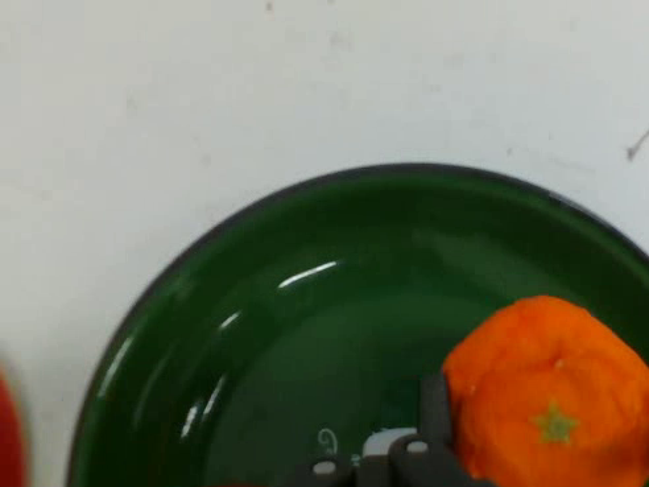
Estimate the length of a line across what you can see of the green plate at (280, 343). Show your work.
Physical size: about 20.0 cm
Edges: (72, 453), (643, 254)
Size in the image = sqrt((643 - 72)^2 + (453 - 254)^2) = 605 px
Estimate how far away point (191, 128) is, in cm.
31.8
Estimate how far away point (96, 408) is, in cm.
26.7
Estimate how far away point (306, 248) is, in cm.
29.0
